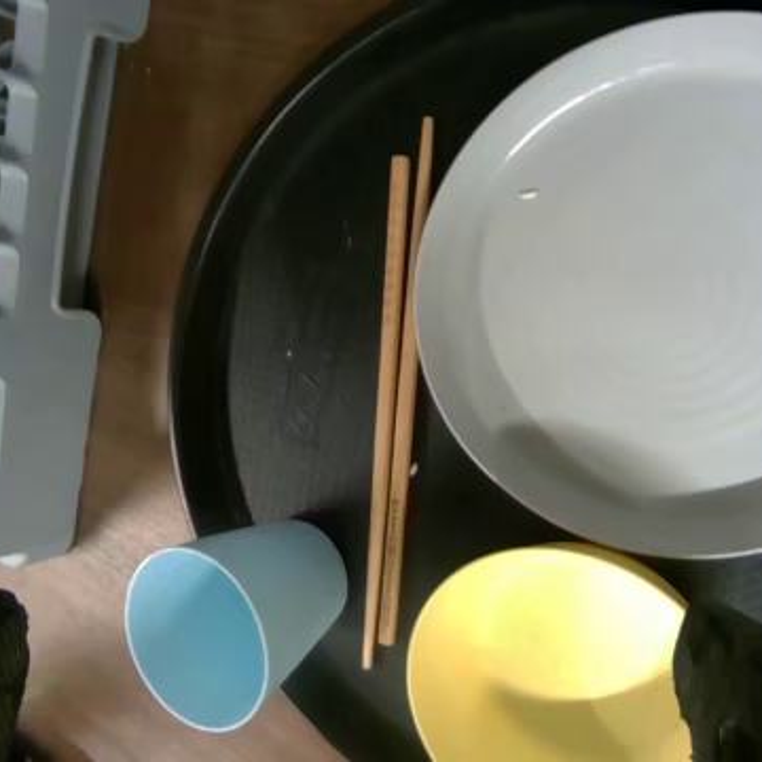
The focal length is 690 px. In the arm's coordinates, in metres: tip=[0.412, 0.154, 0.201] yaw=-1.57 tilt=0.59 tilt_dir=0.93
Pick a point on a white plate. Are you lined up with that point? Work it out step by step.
White plate: at (714, 293)
Spot straight below the gripper: (592, 428)
Gap right in the image ≈ 0.041 m
Gap up in the image ≈ 0.053 m
Image right, in the arm's axes = (cos(yaw), sin(yaw)) = (cos(-1.57), sin(-1.57)) = (0.001, -1.000)
Image up, in the arm's axes = (-sin(yaw), cos(yaw)) = (1.000, 0.001)
Move = gap right × image right + gap up × image up = 0.041 × (0.001, -1.000) + 0.053 × (1.000, 0.001) = (0.053, -0.041) m
Target = tip + move = (0.412, 0.154) + (0.053, -0.041) = (0.465, 0.113) m
Distance to move = √(0.053² + (-0.041)²) = 0.067 m
Lined up (within 0.02 m)? 0.067 ≥ 0.02, so no
